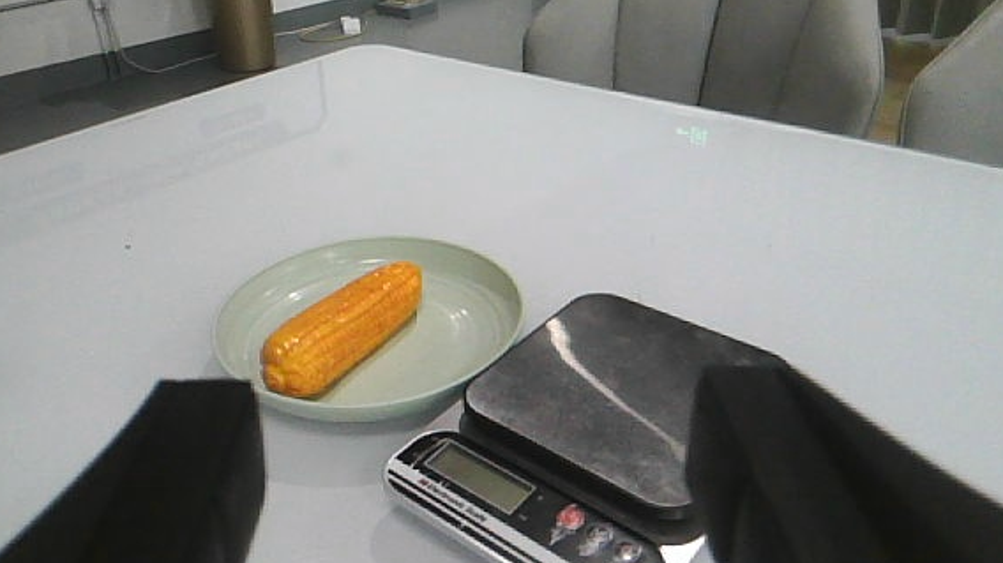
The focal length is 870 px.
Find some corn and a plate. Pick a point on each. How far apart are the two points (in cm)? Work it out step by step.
Corn: pixel (325, 341), depth ≈ 50.6 cm
Plate: pixel (467, 323), depth ≈ 57.4 cm
Offset in the image plane ≈ 8.3 cm
Depth offset = 57.4 − 50.6 = 6.8 cm
Total distance = √(offset in the image plane² + depth offset²) = √(8.3² + 6.8²) = 10.7 cm
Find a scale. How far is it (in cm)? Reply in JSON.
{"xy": [553, 473], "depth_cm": 42.3}
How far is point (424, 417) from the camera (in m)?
0.498
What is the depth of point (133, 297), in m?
0.640
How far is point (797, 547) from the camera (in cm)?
7.9
